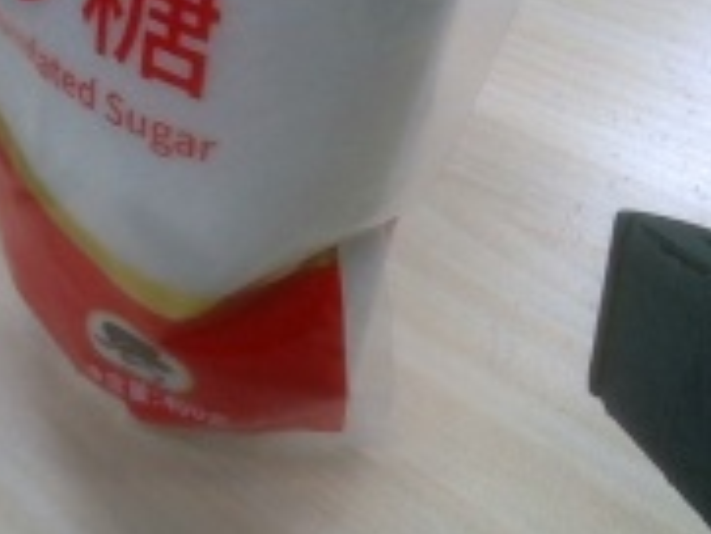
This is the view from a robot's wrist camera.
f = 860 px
Question: Between the pouch near (233, 21) and the spot at pixel (343, 68), what's the distance?
Answer: around 0.015 m

Question: What's the straight distance from the spot at pixel (661, 351) over to the spot at pixel (49, 151)?
Answer: around 0.091 m

Question: please estimate depth for the pouch near (233, 21)
Answer: around 0.102 m

Question: If I drew a straight line from the spot at pixel (60, 76) to the spot at pixel (76, 45), how long would it be?
Answer: around 0.008 m

Question: which one is more distant the spot at pixel (76, 45) or the spot at pixel (571, 355)
Answer: the spot at pixel (571, 355)

Question: Please report the distance between the lens and the spot at pixel (661, 351).
Answer: around 0.095 m

Question: If I'm looking through this camera, how far away is the spot at pixel (343, 68)?
Answer: around 0.106 m

